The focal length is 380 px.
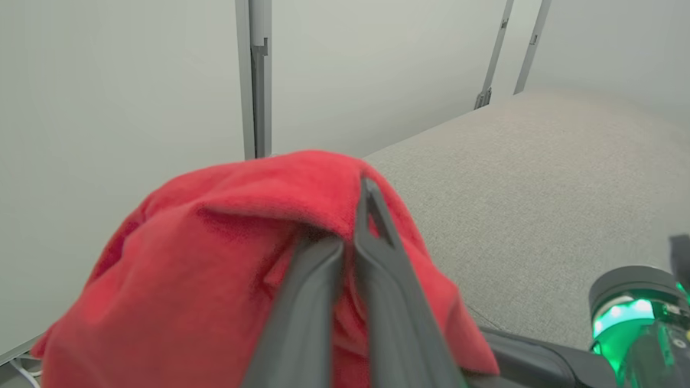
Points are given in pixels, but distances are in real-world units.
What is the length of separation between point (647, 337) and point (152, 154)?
68.0cm

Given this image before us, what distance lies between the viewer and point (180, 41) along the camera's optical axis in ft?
1.932

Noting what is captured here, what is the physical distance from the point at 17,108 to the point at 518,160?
2.431ft

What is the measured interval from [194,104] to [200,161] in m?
0.112

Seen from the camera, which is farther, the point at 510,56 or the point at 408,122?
the point at 510,56

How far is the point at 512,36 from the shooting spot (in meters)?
1.351

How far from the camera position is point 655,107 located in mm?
1055

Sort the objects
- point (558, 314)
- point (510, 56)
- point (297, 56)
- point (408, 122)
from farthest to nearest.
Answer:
point (510, 56) > point (408, 122) > point (297, 56) > point (558, 314)

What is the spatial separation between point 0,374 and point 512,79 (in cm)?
166.5

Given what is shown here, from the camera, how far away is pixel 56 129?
52.0 cm

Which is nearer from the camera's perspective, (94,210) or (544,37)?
(94,210)

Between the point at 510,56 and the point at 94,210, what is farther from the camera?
the point at 510,56

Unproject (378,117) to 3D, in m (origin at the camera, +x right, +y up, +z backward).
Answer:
(0.101, 0.225, -1.082)

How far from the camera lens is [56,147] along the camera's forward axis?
1.736 feet

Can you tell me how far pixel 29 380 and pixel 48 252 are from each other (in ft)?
0.806

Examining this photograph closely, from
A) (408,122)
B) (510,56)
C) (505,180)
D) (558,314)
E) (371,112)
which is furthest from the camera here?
(510,56)

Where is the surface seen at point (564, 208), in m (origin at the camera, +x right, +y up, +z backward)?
(0.316, -0.021, -0.523)

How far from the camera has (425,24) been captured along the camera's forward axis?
1025 millimetres

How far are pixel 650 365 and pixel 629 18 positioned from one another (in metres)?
1.319

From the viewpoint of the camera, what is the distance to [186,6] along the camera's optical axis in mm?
569

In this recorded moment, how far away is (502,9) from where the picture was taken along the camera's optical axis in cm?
127.0

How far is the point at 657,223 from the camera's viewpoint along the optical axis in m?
0.513

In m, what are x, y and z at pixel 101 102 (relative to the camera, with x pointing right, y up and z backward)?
(-0.357, 0.135, -0.545)
